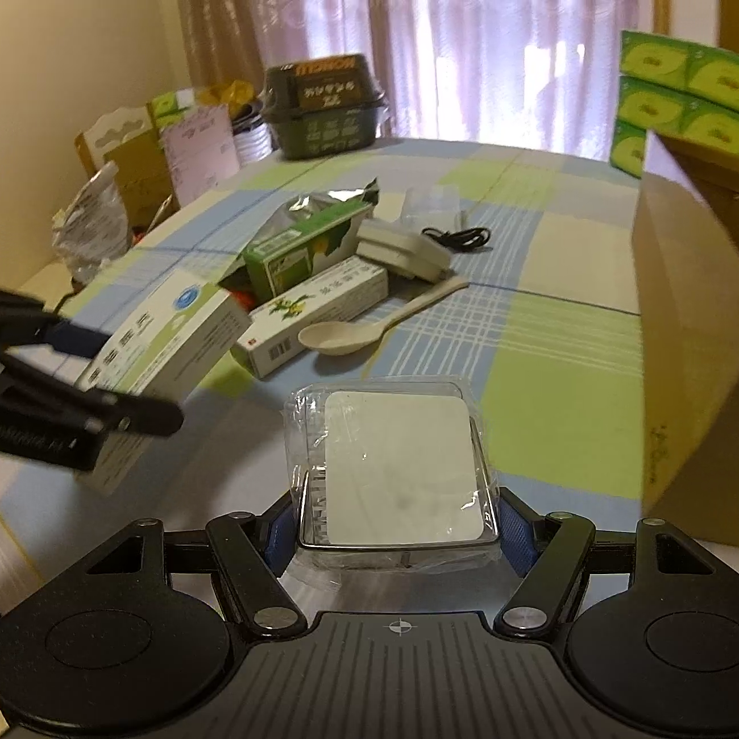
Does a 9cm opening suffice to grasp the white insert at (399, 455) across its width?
Yes.
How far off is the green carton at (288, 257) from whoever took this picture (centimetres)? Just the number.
29.7
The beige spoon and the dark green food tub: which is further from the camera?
dark green food tub
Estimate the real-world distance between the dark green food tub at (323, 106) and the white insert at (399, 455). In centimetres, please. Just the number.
64.3
